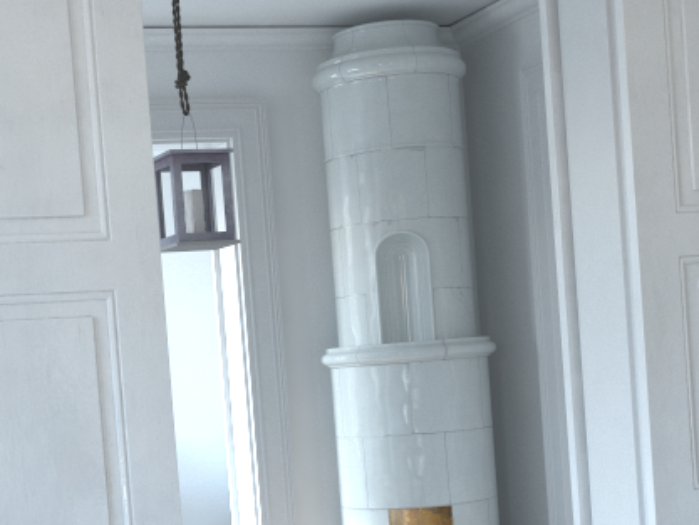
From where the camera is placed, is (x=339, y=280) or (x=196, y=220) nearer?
(x=196, y=220)

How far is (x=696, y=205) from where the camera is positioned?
402 cm

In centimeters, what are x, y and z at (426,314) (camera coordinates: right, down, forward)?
(33, 23, 657)

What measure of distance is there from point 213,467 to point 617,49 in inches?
287

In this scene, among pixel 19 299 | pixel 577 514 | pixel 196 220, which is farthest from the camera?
pixel 196 220

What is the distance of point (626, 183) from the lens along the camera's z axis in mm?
4022

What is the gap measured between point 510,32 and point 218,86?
1.33 m

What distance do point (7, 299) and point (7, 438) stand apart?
1.00 ft

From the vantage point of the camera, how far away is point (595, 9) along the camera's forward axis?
4102 millimetres

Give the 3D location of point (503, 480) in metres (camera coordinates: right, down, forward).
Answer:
(0.73, 1.04, 7.11)

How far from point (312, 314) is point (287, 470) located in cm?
74

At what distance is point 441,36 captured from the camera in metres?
7.22

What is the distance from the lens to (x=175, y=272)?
10.8 meters

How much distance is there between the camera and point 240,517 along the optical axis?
22.6 feet

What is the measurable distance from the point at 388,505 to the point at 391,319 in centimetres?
82

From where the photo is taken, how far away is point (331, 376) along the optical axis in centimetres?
676

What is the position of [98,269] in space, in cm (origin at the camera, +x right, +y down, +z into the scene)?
(-57, 1, 334)

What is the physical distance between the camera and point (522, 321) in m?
6.91

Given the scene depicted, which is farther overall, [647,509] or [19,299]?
[647,509]

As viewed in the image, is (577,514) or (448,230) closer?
(577,514)

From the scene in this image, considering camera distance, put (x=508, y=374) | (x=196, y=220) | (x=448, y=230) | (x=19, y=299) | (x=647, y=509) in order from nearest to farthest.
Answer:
(x=19, y=299) → (x=647, y=509) → (x=196, y=220) → (x=448, y=230) → (x=508, y=374)

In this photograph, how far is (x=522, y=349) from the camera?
22.7ft

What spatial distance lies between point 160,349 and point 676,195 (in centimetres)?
145
